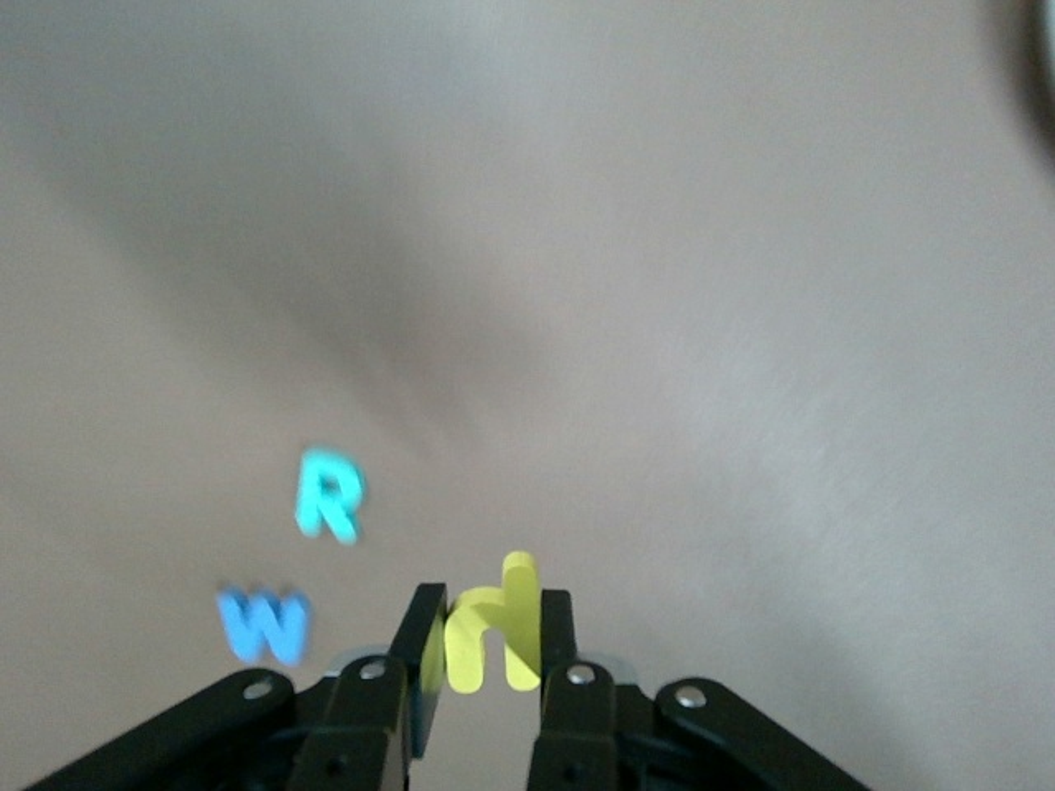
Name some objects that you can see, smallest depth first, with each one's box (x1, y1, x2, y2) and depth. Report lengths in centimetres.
- cyan letter R: [295, 448, 364, 544], 27.2 cm
- blue letter W: [216, 588, 310, 666], 28.5 cm

